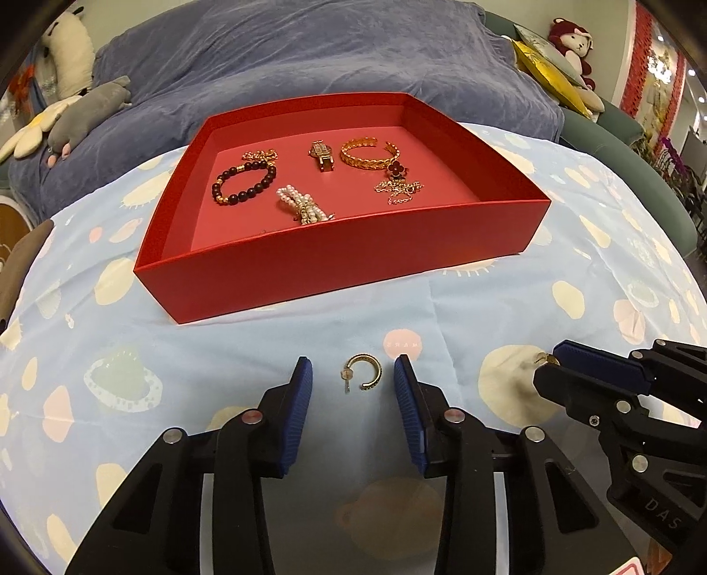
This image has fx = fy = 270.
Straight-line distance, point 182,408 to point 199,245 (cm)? 11.4 cm
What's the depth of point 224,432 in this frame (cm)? 6.8 cm
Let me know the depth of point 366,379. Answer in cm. 12.4 cm
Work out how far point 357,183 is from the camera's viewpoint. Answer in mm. 215 mm
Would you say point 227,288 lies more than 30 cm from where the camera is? nope
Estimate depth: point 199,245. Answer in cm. 17.0 cm
